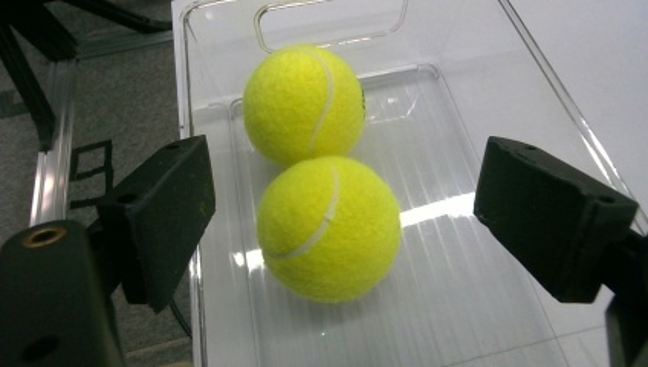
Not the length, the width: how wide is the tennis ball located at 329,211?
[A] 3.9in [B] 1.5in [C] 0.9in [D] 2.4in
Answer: D
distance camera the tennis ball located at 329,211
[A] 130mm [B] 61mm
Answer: A
